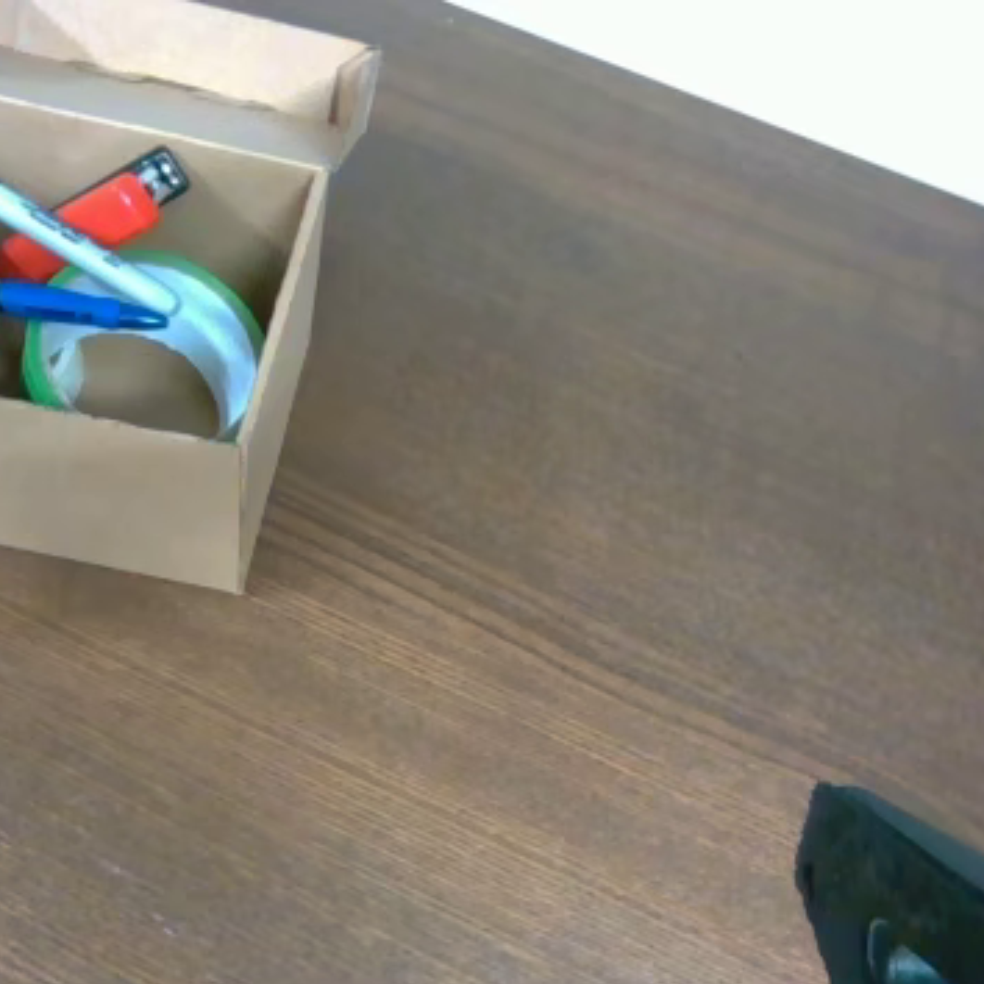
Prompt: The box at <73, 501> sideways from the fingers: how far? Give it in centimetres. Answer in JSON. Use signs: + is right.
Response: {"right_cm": -10.7}

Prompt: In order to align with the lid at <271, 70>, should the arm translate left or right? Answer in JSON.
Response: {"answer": "left"}

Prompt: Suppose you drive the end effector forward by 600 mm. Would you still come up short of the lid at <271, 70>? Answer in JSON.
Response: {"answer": false}

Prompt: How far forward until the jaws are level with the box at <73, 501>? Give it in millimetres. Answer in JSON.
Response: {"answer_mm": 210}

